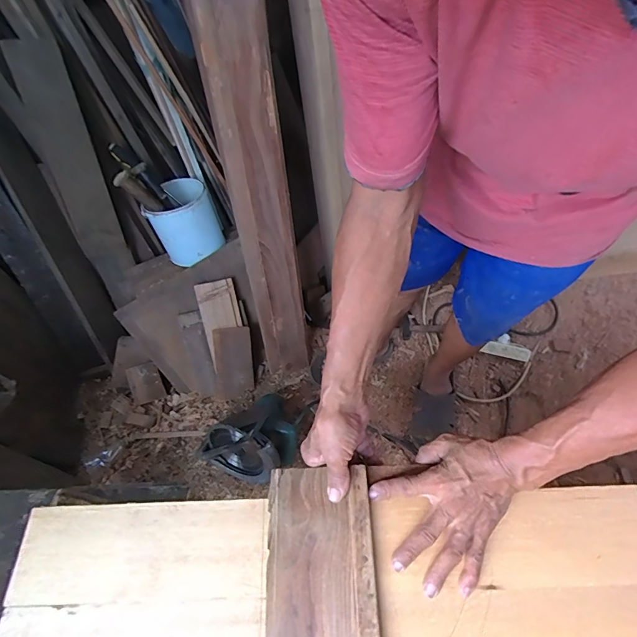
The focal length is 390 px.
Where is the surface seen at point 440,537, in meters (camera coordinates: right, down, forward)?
(0.137, 0.246, 0.437)

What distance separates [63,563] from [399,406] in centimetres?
89.4

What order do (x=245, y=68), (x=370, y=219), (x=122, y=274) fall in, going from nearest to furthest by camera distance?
1. (x=370, y=219)
2. (x=245, y=68)
3. (x=122, y=274)

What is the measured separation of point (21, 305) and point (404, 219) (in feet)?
3.868

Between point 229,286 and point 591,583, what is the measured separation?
99.3cm

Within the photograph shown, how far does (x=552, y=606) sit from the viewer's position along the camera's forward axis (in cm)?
42.1

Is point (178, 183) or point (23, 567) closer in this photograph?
point (23, 567)

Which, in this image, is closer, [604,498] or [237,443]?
[604,498]

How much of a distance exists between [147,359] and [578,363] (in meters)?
1.365

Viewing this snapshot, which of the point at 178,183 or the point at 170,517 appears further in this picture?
the point at 178,183

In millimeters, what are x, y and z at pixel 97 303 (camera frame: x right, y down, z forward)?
(-762, -53, 1339)

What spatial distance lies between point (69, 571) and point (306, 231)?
0.993 meters

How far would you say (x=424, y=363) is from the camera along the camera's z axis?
1.217 metres

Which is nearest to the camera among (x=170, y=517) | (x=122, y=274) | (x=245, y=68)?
(x=170, y=517)

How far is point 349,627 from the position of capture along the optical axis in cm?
40.3

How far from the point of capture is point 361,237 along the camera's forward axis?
1.356 ft

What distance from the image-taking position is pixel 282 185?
0.870m

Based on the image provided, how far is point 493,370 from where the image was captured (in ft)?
3.988

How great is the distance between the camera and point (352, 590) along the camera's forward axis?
418 millimetres

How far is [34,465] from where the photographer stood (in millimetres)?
996

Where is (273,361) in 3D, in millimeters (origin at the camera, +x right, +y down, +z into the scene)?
(-136, 131, 1175)

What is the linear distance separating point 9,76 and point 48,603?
0.841 meters

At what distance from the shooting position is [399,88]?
0.282 m
